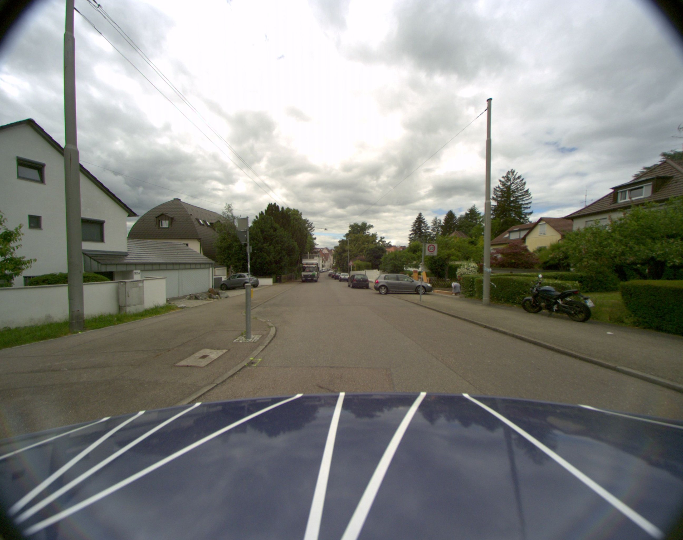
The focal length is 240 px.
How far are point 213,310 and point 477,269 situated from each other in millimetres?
19683

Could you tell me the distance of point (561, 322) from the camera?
25.1 ft

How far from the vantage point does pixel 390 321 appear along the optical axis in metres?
7.93

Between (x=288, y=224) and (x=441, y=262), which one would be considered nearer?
(x=441, y=262)

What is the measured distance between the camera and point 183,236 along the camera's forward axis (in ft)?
94.1

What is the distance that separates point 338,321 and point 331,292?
1100 centimetres

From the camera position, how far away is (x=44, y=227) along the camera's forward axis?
11955 millimetres

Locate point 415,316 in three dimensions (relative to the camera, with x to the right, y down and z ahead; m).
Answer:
(2.77, 1.65, 9.19)

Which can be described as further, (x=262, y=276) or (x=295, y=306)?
(x=262, y=276)

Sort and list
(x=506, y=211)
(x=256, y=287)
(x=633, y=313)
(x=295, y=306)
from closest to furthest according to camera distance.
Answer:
1. (x=633, y=313)
2. (x=295, y=306)
3. (x=256, y=287)
4. (x=506, y=211)

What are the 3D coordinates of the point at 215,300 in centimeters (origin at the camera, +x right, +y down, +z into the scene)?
(-659, 146, 1245)

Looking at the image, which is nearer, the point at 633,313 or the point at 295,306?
the point at 633,313

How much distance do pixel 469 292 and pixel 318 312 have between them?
9.36 meters

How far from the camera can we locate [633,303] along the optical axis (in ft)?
20.4

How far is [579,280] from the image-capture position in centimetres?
1390

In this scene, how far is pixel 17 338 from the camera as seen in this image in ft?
18.5

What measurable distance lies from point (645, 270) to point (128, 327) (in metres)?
16.2

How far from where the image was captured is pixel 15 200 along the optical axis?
1104 cm

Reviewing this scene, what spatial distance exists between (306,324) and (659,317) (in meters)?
8.91

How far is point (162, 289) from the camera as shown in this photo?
9.99 meters

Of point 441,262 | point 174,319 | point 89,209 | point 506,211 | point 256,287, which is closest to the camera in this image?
point 174,319

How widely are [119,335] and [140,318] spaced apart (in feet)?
6.19

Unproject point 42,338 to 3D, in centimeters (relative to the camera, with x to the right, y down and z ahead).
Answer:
(-700, 154, 558)
